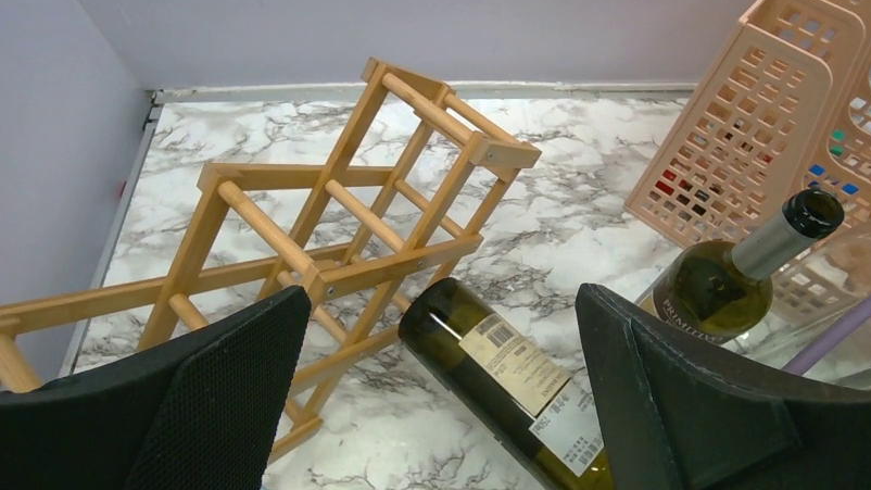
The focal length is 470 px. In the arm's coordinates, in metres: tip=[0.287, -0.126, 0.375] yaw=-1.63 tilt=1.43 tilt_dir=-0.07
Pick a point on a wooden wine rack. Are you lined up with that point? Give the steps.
Wooden wine rack: pixel (330, 269)
Going straight down, the gripper lands at: (429, 449)
Offset right in the picture ~ -0.068 m
Offset up in the picture ~ 0.075 m
Picture right, in the arm's axes = (cos(yaw), sin(yaw)) = (cos(-1.63), sin(-1.63)) = (-0.059, -0.998)
Picture up, in the arm's axes = (-sin(yaw), cos(yaw)) = (0.998, -0.059)
Move = offset right * picture right + offset up * picture up = -0.068 * (-0.059, -0.998) + 0.075 * (0.998, -0.059) = (0.079, 0.063) m
Target = tip + move = (0.287, -0.126) + (0.079, 0.063) = (0.366, -0.063) m
Length of the move = sqrt(0.079**2 + 0.063**2) = 0.101 m
Lined up (within 0.02 m)? 0.101 >= 0.02, so no
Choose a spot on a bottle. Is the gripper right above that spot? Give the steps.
Bottle: pixel (522, 394)
Going straight down, the gripper lands at: (429, 449)
Offset right in the picture ~ 0.065 m
Offset up in the picture ~ 0.018 m
Picture right, in the arm's axes = (cos(yaw), sin(yaw)) = (cos(-1.63), sin(-1.63)) = (-0.059, -0.998)
Picture up, in the arm's axes = (-sin(yaw), cos(yaw)) = (0.998, -0.059)
Move = offset right * picture right + offset up * picture up = 0.065 * (-0.059, -0.998) + 0.018 * (0.998, -0.059) = (0.014, -0.066) m
Target = tip + move = (0.287, -0.126) + (0.014, -0.066) = (0.301, -0.192) m
Length of the move = sqrt(0.014**2 + (-0.066)**2) = 0.067 m
Lined up (within 0.02 m)? 0.067 >= 0.02, so no
